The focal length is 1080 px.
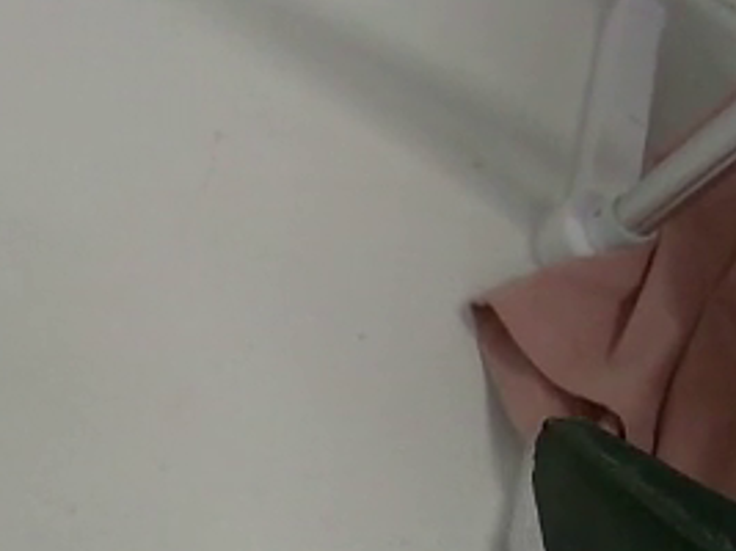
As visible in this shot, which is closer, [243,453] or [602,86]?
[243,453]

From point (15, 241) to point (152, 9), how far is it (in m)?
0.159

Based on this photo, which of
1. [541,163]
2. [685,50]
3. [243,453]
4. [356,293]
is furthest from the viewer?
[685,50]

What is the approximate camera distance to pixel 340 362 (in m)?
0.498

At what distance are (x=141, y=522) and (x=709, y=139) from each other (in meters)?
0.294

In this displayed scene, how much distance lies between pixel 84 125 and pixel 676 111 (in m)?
0.354

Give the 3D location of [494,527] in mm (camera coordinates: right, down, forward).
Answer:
(56, 113, 486)

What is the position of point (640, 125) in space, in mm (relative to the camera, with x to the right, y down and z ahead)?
(150, -83, 620)

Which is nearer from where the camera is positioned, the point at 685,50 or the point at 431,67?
the point at 431,67

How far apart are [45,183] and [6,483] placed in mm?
144

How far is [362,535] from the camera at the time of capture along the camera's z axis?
18.14 inches

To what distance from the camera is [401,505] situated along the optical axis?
0.475 metres

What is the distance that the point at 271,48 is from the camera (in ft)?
1.883

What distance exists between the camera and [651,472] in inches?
4.74

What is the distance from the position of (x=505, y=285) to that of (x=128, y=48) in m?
0.222

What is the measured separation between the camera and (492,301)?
520 millimetres

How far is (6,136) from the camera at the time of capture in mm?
491

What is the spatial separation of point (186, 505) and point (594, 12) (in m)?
0.410

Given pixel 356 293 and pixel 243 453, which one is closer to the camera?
pixel 243 453

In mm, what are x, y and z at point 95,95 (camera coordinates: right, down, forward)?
(-134, -88, 520)

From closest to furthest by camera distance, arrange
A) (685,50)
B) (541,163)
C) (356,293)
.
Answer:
(356,293) < (541,163) < (685,50)

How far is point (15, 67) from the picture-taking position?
511 mm

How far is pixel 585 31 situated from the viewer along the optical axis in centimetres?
67.0
